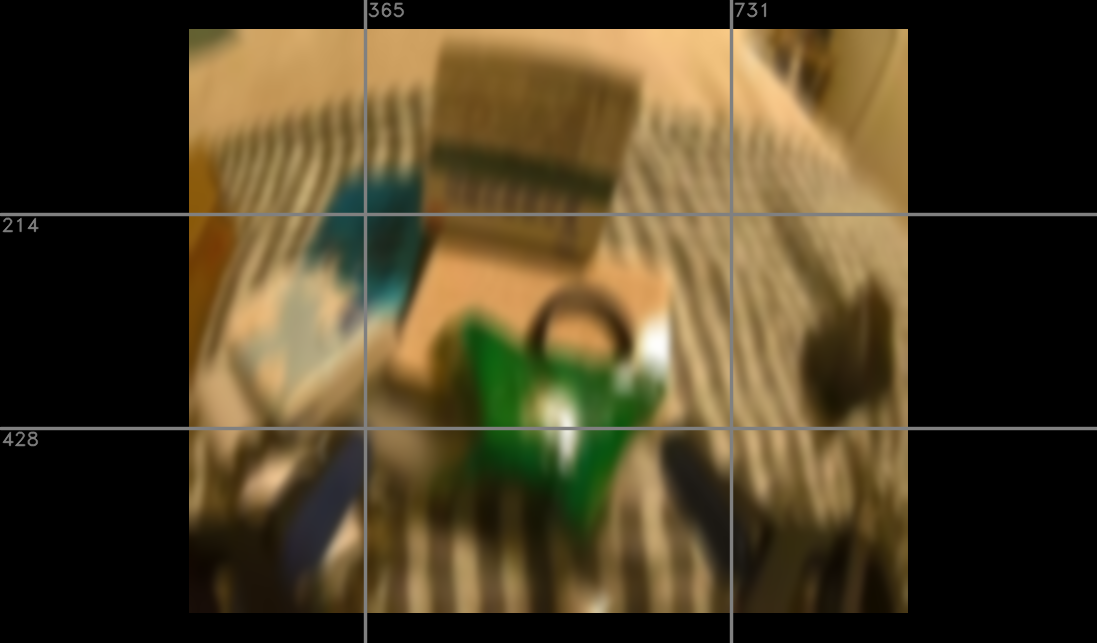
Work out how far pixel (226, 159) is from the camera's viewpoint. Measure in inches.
8.2
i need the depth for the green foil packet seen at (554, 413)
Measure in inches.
4.0
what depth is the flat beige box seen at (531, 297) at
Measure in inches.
5.6
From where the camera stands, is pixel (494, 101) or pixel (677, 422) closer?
pixel (494, 101)
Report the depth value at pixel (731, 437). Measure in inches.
5.7
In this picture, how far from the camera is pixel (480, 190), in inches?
5.3
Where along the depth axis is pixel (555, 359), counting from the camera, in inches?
4.6
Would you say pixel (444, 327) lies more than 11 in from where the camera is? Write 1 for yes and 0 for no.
0
